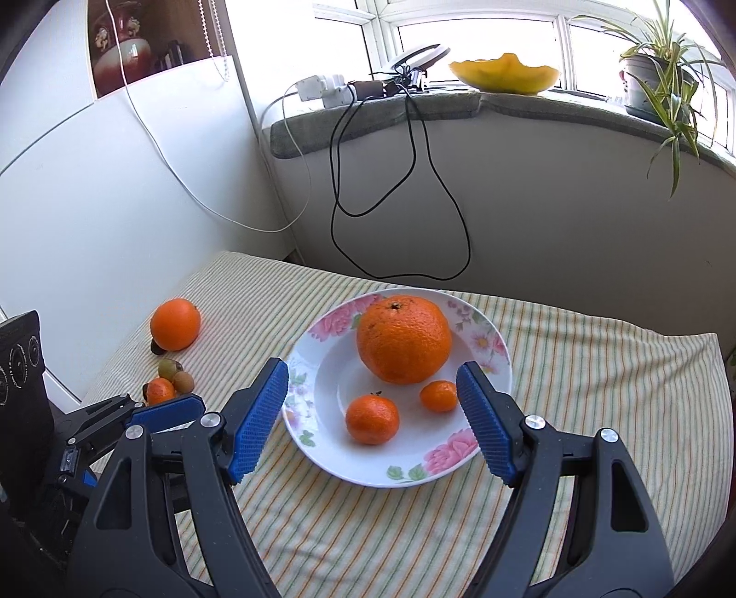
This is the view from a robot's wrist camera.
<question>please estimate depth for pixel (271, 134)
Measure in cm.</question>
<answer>roughly 49.6 centimeters</answer>
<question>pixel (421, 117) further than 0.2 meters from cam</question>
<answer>yes</answer>
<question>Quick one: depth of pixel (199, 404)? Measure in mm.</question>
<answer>roughly 151 millimeters</answer>
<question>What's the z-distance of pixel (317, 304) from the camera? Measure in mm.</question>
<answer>roughly 327 millimeters</answer>
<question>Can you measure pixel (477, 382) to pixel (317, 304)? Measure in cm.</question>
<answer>roughly 25.4 centimeters</answer>
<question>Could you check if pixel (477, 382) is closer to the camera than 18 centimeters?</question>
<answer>yes</answer>
